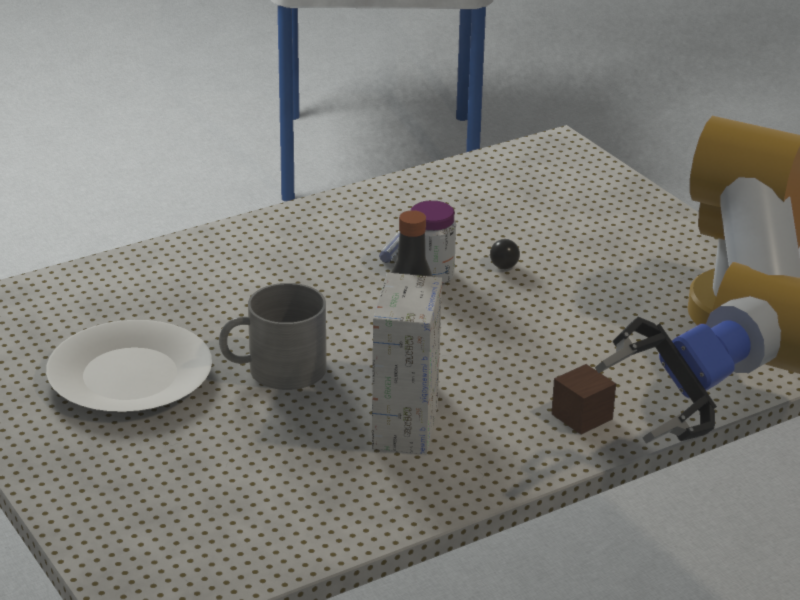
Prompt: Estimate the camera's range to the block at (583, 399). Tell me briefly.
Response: Approximately 2.1 m.

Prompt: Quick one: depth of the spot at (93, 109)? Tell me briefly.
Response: Estimated at 4.2 m.

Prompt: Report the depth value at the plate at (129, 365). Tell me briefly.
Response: 2.2 m, roughly.

